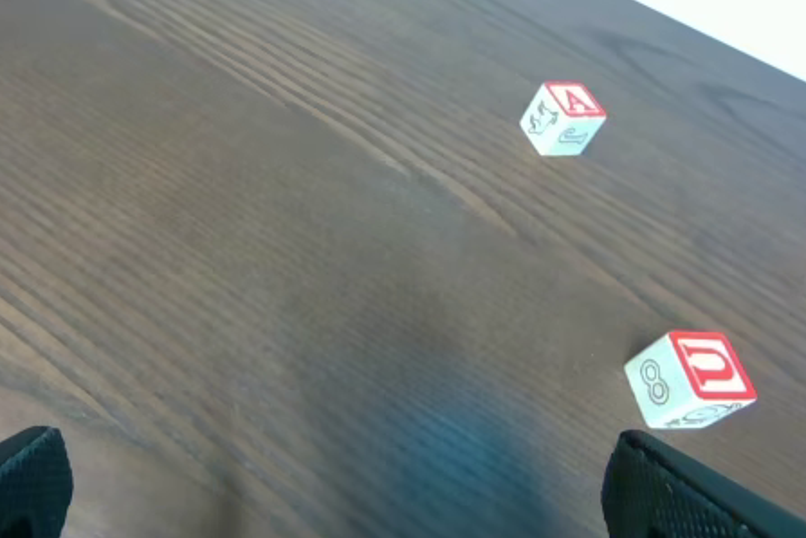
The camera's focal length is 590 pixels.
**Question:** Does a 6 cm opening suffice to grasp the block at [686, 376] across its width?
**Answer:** yes

